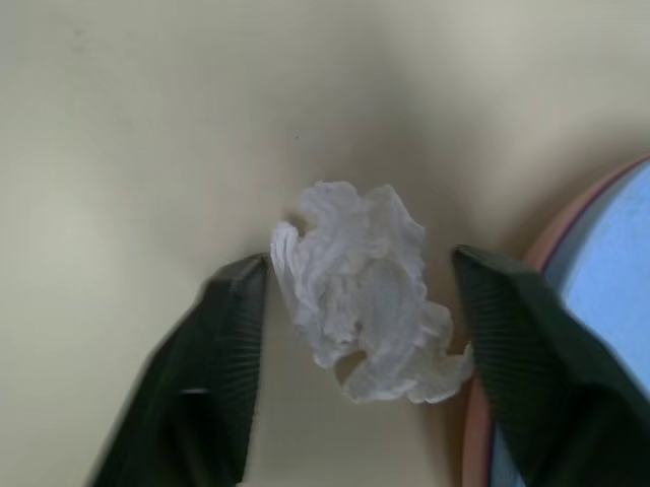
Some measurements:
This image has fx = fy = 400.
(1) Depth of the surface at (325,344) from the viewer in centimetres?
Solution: 10.0 cm
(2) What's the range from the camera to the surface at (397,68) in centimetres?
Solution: 12.1 cm
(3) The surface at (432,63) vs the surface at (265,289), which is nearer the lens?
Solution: The surface at (265,289)
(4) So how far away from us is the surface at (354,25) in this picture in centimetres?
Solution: 11.8 cm
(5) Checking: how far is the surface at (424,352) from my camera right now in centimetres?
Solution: 10.5 cm
